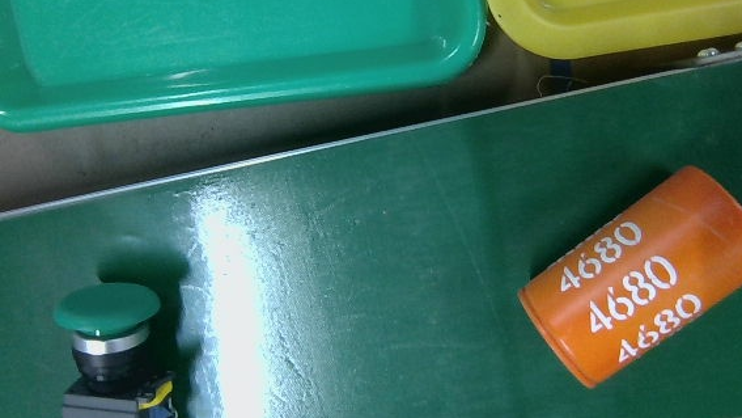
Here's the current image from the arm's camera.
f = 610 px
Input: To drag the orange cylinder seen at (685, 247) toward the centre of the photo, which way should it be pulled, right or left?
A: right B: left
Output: B
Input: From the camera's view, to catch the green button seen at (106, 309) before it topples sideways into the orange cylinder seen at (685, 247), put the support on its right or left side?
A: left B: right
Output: B
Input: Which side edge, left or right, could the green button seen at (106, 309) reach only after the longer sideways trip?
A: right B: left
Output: A
